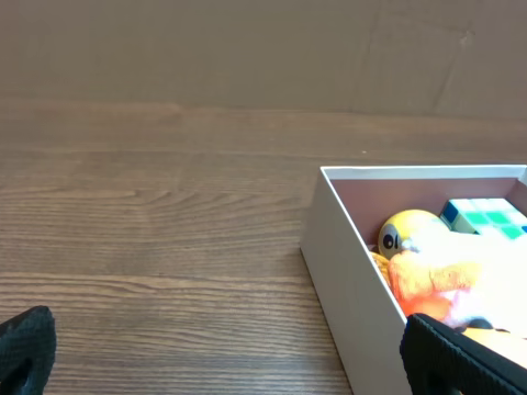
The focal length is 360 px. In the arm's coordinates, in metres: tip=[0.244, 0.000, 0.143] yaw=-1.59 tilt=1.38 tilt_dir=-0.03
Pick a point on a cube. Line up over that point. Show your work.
Cube: at (489, 217)
Where the gripper would land: below the image
Offset right in the image ≈ 0.230 m
Offset up in the image ≈ 0.179 m
Image right, in the arm's axes = (cos(yaw), sin(yaw)) = (cos(-1.59), sin(-1.59)) = (-0.019, -1.000)
Image up, in the arm's axes = (-sin(yaw), cos(yaw)) = (1.000, -0.019)
Move = offset right × image right + offset up × image up = 0.230 × (-0.019, -1.000) + 0.179 × (1.000, -0.019) = (0.175, -0.233) m
Goal = tip + move = (0.244, 0.000) + (0.175, -0.233) = (0.419, -0.233) m
Distance to move = √(0.175² + (-0.233)²) = 0.291 m
Lined up before moving (within 0.02 m)? 0.291 ≥ 0.02, so no
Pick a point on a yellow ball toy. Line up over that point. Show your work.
Yellow ball toy: at (408, 221)
Where the gripper would land: below the image
Offset right in the image ≈ 0.157 m
Offset up in the image ≈ 0.172 m
Image right, in the arm's axes = (cos(yaw), sin(yaw)) = (cos(-1.59), sin(-1.59)) = (-0.019, -1.000)
Image up, in the arm's axes = (-sin(yaw), cos(yaw)) = (1.000, -0.019)
Move = offset right × image right + offset up × image up = 0.157 × (-0.019, -1.000) + 0.172 × (1.000, -0.019) = (0.169, -0.160) m
Goal = tip + move = (0.244, 0.000) + (0.169, -0.160) = (0.413, -0.160) m
Distance to move = √(0.169² + (-0.160)²) = 0.233 m
Lined up before moving (within 0.02 m)? 0.233 ≥ 0.02, so no
